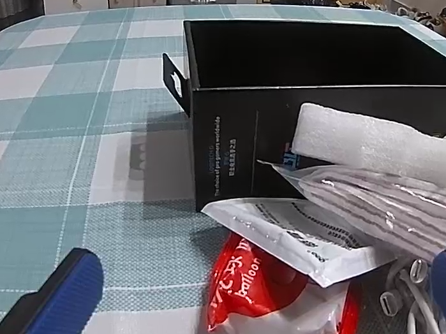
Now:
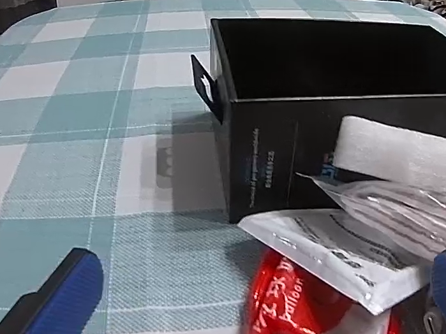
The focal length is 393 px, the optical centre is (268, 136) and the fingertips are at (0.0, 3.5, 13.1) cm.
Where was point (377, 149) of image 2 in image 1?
[332, 134]
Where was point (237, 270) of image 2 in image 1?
[201, 256]
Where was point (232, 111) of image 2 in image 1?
[194, 100]
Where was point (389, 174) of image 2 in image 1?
[344, 159]
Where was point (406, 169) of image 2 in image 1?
[359, 152]
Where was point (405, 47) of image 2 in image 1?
[373, 47]
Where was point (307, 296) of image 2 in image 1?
[265, 276]
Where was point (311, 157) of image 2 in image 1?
[273, 146]
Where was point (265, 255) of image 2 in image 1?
[228, 240]
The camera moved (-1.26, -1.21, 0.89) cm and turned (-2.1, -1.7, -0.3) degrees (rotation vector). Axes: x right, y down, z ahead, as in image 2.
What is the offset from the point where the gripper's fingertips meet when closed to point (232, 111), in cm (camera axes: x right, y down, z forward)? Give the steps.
Match in image 1: (194, 100)
Lens distortion: small
Without the rotation = (194, 100) rotated by (2.1, 1.7, 0.3) degrees = (206, 85)
Shift in x = 206 - 232 = -26 px
Pixels from centre = 206 - 268 = -62 px
Depth = (focal length * move right - pixels from centre * move ahead) / shift = (393 * (-1.26) - (-62) * 0.89) / (-26) = (-495.18 - (-55.18)) / (-26) = -440 / (-26) = 16.9 cm
Right of the camera = (x - centre x) * depth / focal length = (232 - 268) * 16.9 / 393 = -1.5 cm
Down from the camera = (y - centre y) * depth / focal length = (111 - 136) * 16.9 / 393 = -1.1 cm
From the fingertips = (right, down, depth) - fingertips = (-1.5, -1.1, 16.9) - (0.0, 3.5, 13.1) = (-1.5, -4.6, 3.8) cm
Between the fingers? no
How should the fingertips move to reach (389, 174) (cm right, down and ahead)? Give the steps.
Match in image 1: (344, 159)
Lens distortion: too large to triangulate
Estimated depth: about 15.7 cm
Right of the camera: about 5.0 cm
Down from the camera: about 1.6 cm
From the fingertips = (right, down, depth) - fingertips = (5.0, 1.6, 15.7) - (0.0, 3.5, 13.1) = (5.0, -1.9, 2.6) cm
Between the fingers? no
